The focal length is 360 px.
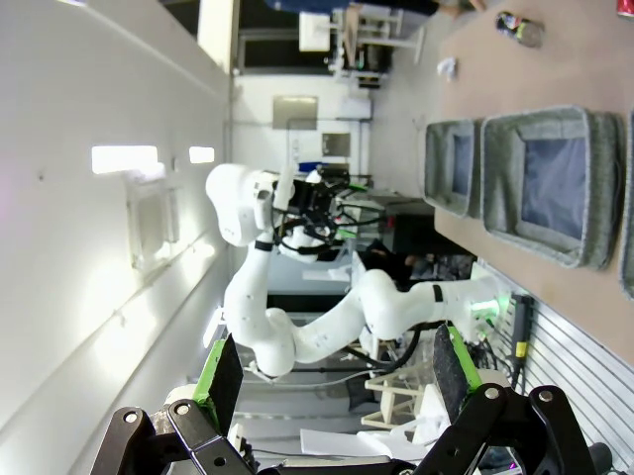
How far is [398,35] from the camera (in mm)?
4294

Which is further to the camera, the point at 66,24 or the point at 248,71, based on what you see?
the point at 248,71

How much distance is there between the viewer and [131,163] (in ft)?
8.885

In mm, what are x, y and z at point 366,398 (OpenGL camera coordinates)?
(497, -1464, -3272)

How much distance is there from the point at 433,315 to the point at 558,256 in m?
0.547

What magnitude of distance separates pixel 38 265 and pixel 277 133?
17.170 ft

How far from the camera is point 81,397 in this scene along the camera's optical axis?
6.038 ft

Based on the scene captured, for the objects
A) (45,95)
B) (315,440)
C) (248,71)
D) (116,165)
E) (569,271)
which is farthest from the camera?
(248,71)

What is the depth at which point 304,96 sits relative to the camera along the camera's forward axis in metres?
6.215

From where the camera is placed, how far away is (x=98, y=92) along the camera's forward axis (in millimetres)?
2103

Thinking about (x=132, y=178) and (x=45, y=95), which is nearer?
(x=45, y=95)

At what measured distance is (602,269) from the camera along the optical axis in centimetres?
40.2

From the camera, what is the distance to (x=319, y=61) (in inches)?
241.99

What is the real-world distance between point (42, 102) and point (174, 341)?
8.929 ft

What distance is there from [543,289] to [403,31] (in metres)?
4.542

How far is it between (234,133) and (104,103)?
4.190 metres

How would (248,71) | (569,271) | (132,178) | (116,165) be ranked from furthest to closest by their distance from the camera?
1. (248,71)
2. (132,178)
3. (116,165)
4. (569,271)

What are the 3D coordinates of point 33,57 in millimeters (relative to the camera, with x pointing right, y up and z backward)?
(-1528, 1023, -1342)

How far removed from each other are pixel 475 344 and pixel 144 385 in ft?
9.003

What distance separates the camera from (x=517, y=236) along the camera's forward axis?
611 millimetres

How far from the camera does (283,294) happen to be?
560.4 cm

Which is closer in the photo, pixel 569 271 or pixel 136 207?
pixel 569 271

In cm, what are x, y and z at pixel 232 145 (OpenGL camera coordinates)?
(-147.3, 179.8, -629.8)
